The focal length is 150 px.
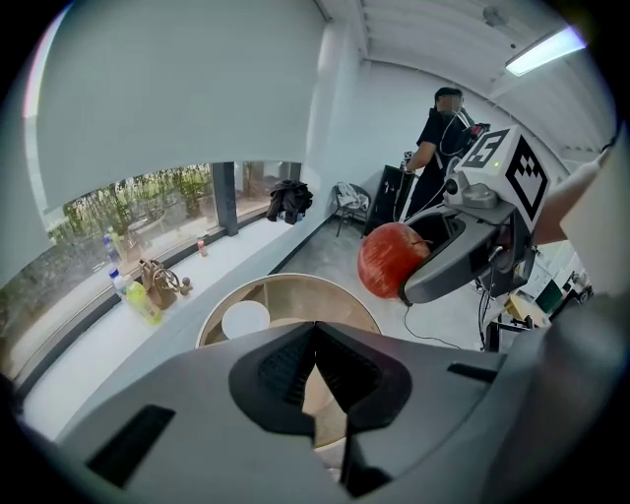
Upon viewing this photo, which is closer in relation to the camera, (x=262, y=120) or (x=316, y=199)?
(x=262, y=120)

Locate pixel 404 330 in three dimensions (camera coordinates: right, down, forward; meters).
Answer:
(0.741, 0.660, 1.049)

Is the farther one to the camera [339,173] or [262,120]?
[339,173]

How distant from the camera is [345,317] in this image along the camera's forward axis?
0.639 meters

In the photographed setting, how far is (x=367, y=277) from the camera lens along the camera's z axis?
13.5 cm

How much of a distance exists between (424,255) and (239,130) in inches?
41.96

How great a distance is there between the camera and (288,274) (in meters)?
0.708

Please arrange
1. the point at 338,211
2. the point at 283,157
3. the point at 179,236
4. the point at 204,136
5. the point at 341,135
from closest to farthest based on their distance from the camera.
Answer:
the point at 204,136
the point at 179,236
the point at 283,157
the point at 341,135
the point at 338,211

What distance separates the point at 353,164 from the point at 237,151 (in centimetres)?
213.6

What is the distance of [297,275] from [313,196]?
1.287 m

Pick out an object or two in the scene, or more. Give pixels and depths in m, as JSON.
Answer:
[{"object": "apple", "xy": [389, 259], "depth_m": 0.116}]

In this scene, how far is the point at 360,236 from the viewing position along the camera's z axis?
2369 millimetres

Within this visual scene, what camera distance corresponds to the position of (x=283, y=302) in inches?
29.25

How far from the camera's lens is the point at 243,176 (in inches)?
42.34

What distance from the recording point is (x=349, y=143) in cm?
215.0

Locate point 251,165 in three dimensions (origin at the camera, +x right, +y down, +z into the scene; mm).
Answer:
(-542, -729, 1106)

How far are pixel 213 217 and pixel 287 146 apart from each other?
0.886m

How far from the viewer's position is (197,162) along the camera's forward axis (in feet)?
1.796
